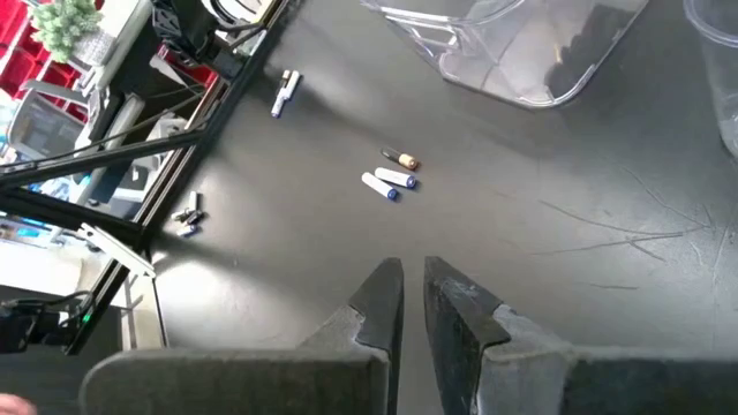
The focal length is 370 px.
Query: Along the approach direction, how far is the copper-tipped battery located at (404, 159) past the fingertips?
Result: 24.0 centimetres.
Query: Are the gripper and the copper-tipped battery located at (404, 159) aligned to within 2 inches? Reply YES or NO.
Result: YES.
